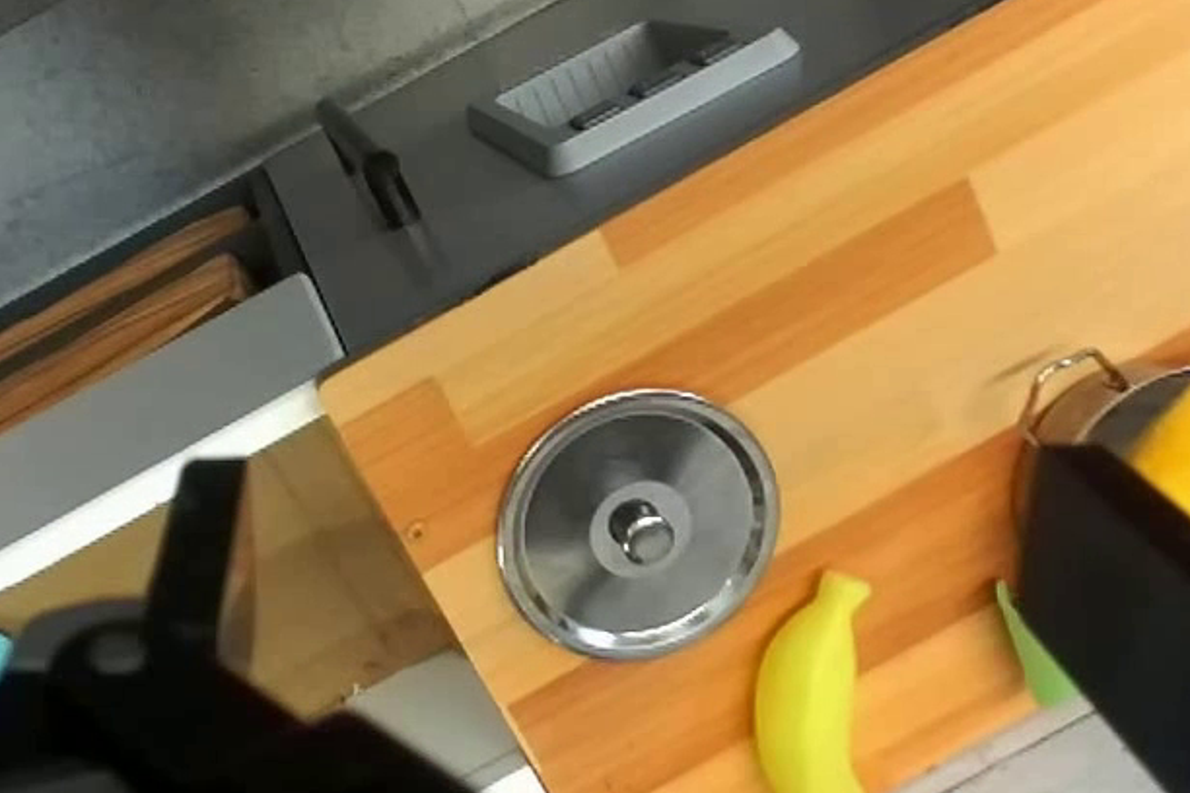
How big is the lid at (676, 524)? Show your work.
Real span ≈ 9.3 cm
Edges: (498, 524), (776, 524)
Span in the image = 776 - 498 = 278 px
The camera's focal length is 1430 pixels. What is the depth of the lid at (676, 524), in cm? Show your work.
Depth = focal length × real span / span in the image = 1430 × 9.3 / 278 = 47.8 cm
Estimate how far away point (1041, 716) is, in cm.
51.2
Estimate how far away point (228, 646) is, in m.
0.126
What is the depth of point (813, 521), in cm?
47.8
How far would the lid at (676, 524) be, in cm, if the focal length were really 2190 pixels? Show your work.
Depth = focal length × real span / span in the image = 2190 × 9.3 / 278 = 73.3 cm
